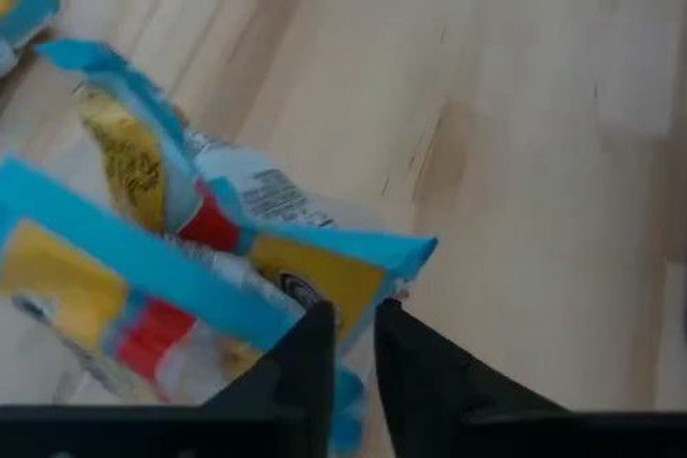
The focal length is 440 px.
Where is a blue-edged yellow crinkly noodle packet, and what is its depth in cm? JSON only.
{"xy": [201, 190], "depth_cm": 11.0}
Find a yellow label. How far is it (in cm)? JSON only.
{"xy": [128, 142], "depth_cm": 10.7}
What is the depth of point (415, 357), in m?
0.07
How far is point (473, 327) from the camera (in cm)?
23.2
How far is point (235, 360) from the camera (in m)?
0.11
